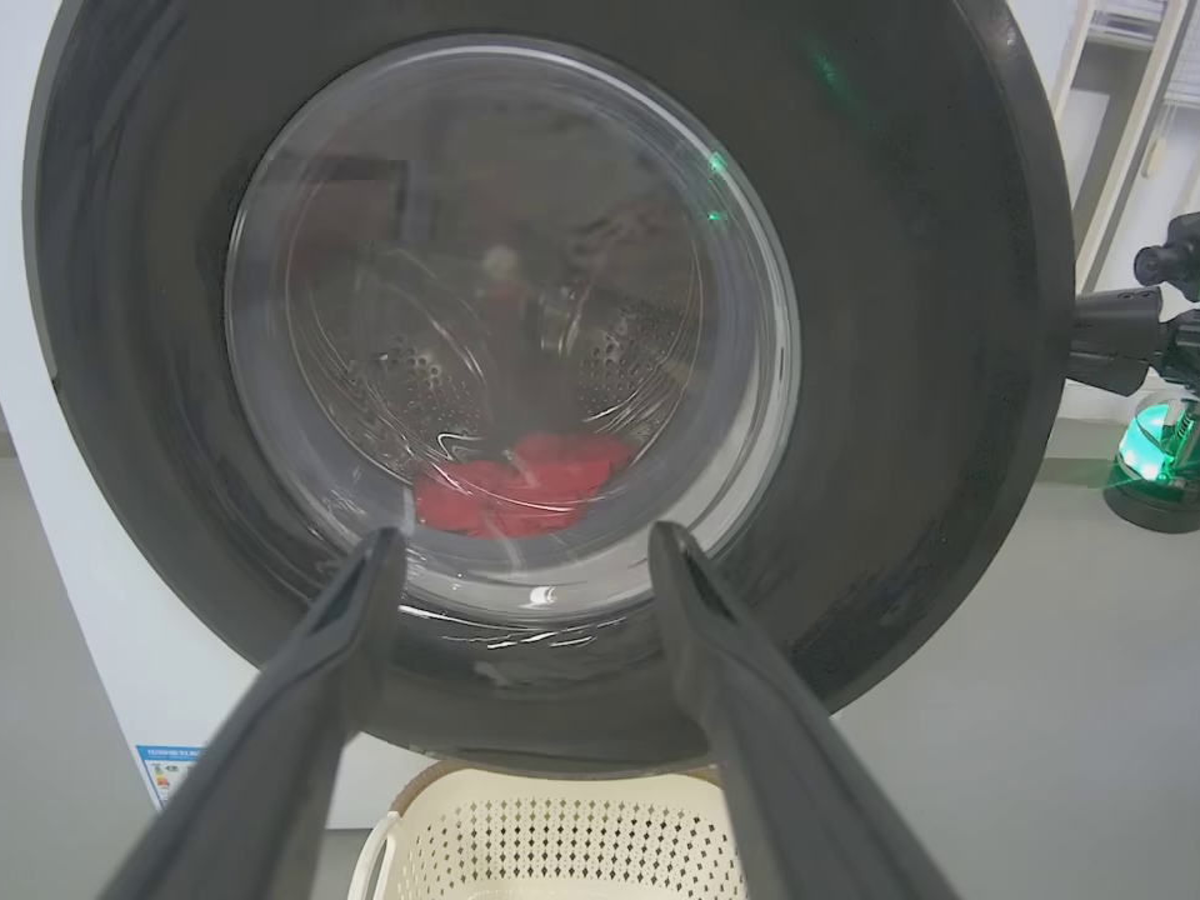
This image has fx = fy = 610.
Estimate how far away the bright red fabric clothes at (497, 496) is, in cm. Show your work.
Physical size ≈ 15.9 cm
Endpoints: (422, 522), (627, 454)
Size in the image = √((627 − 422)² + (522 − 454)²) = 216 px
Depth = focal length × physical size ÷ size in the image = 610 × 15.9 ÷ 216 = 44.9 cm
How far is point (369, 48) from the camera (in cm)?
28.5
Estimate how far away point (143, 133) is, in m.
0.279
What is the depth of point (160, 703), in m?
0.476
